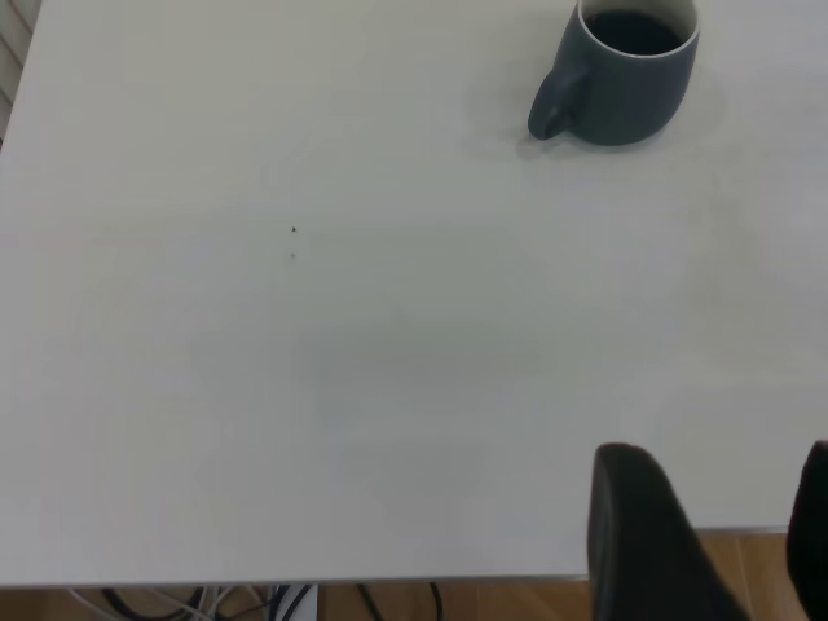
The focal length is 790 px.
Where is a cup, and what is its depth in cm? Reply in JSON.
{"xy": [621, 71], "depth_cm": 50.9}
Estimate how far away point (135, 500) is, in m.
0.477
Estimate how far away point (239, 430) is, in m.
0.494
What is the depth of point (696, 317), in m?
0.522
